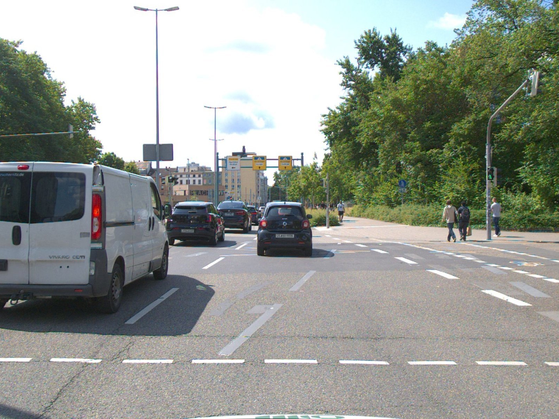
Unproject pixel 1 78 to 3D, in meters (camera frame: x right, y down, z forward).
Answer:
(-29.29, -13.19, 58.85)

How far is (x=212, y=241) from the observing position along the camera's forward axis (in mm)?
19983

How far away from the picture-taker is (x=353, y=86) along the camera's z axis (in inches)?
2352

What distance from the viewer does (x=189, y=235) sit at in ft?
64.4

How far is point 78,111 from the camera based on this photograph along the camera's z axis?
206ft

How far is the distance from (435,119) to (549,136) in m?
7.83

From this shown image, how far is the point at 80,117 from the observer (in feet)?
210

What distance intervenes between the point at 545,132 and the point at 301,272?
24515 millimetres

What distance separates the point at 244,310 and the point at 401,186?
3653 cm

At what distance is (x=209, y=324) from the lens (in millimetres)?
7026

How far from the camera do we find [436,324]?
7.41m

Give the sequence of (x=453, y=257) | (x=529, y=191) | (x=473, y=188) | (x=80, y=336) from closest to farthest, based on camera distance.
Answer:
(x=80, y=336), (x=453, y=257), (x=473, y=188), (x=529, y=191)

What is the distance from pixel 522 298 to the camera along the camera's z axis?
9.55 m

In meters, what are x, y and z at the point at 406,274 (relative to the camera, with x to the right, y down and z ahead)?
(2.77, 1.34, 12.33)

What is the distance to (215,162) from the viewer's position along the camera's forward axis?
65.5 m

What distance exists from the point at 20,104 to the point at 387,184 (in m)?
35.2

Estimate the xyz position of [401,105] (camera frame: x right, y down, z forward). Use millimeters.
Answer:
(8628, -6992, 40048)

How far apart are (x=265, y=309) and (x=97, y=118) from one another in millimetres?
62979

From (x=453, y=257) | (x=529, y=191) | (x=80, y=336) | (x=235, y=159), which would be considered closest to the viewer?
(x=80, y=336)

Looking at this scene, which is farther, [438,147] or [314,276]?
[438,147]

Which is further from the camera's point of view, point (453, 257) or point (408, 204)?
point (408, 204)

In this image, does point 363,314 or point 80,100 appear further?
point 80,100

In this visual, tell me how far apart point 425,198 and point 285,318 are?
31688 millimetres
